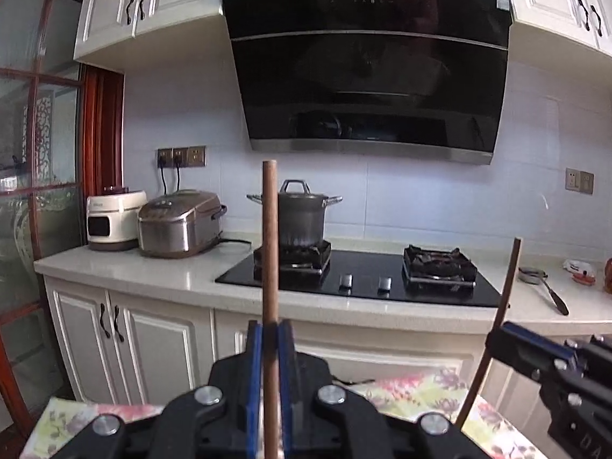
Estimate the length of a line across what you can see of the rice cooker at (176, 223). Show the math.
Actual size ≈ 30.8 cm
Opposite edges: (137, 223), (220, 223)
Apparent size = 220 − 137 = 83 px
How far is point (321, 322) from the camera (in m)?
0.773
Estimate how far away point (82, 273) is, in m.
0.963
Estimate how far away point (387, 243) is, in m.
1.229
